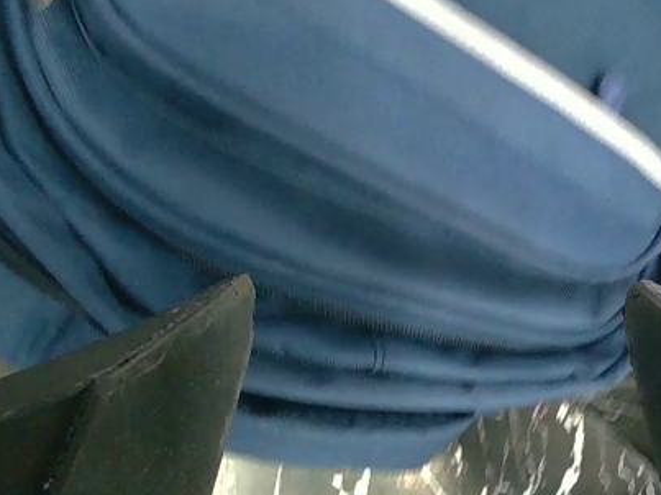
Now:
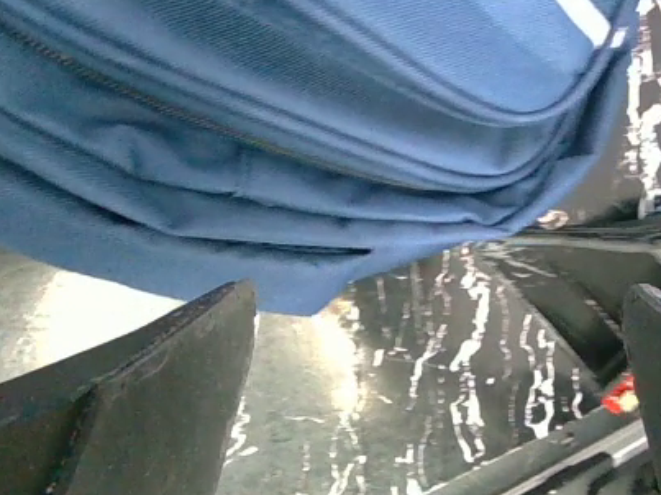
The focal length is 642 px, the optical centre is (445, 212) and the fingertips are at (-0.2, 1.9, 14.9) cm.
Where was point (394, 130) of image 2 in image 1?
[502, 300]
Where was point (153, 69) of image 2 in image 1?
[299, 273]
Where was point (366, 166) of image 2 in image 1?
[478, 335]
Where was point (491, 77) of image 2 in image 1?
[583, 241]
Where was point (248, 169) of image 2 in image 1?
[382, 349]
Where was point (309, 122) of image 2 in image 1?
[428, 302]
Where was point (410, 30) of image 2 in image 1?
[512, 211]
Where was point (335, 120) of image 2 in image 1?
[450, 298]
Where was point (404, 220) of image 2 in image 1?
[517, 380]
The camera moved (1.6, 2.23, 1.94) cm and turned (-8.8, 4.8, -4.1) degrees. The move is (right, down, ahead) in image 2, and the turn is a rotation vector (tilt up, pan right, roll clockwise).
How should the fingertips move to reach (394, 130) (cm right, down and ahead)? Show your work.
In image 1: (502, 300)
Lens distortion: small
Corrected for the turn = (502, 300) rotated by (8.8, -4.8, 4.1) degrees = (445, 203)
Shift in y = 203 - 130 = 73 px
Pixels from centre = 203 - 212 = -9 px
Depth = (focal length × move down - pixels from centre × move ahead) / shift = (642 × 2.23 - (-9) × 1.94) / 73 = (1431.66 - (-17.46)) / 73 = 1449.12 / 73 = 19.9 cm
Right of the camera = (x - centre x) × depth / focal length = (394 - 445) × 19.9 / 642 = -1.6 cm
Down from the camera = (y - centre y) × depth / focal length = (130 - 212) × 19.9 / 642 = -2.5 cm
From the fingertips = (right, down, depth) - fingertips = (-1.6, -2.5, 19.9) - (-0.2, 1.9, 14.9) = (-1.4, -4.4, 5.0) cm
Between the fingers? no
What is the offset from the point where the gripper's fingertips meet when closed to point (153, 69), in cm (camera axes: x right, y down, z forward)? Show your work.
In image 1: (299, 273)
Lens distortion: small
Corrected for the turn = (299, 273) rotated by (8.8, -4.8, 4.1) degrees = (241, 162)
Shift in y = 162 - 69 = 93 px
Pixels from centre = 162 - 212 = -50 px
Depth = (focal length × move down - pixels from centre × move ahead) / shift = (642 × 2.23 - (-50) × 1.94) / 93 = (1431.66 - (-97)) / 93 = 1528.66 / 93 = 16.4 cm
Right of the camera = (x - centre x) × depth / focal length = (153 - 445) × 16.4 / 642 = -7.5 cm
Down from the camera = (y - centre y) × depth / focal length = (69 - 212) × 16.4 / 642 = -3.7 cm
From the fingertips = (right, down, depth) - fingertips = (-7.5, -3.7, 16.4) - (-0.2, 1.9, 14.9) = (-7.3, -5.6, 1.5) cm
Between the fingers? no
